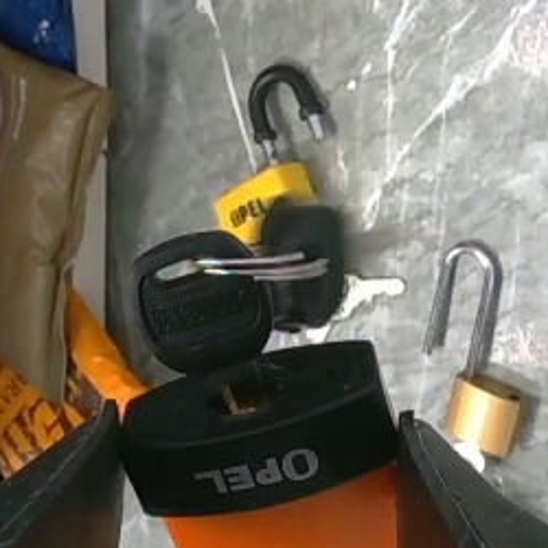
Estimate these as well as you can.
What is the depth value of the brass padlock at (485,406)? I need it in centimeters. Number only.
34.4

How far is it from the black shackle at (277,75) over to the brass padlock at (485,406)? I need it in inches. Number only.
6.5

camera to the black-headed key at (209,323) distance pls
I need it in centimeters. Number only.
14.3

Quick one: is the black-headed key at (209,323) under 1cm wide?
no

